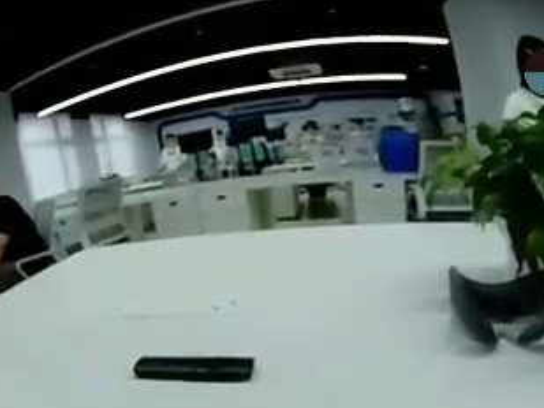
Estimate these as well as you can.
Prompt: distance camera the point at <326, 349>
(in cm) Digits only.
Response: 43.5

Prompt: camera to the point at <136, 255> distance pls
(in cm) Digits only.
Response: 100.3

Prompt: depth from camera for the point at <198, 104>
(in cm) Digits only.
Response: 506.1

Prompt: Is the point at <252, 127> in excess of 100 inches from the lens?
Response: yes

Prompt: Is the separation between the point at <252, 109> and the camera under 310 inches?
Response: yes

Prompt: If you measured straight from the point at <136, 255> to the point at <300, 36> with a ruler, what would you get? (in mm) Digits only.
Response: 3613

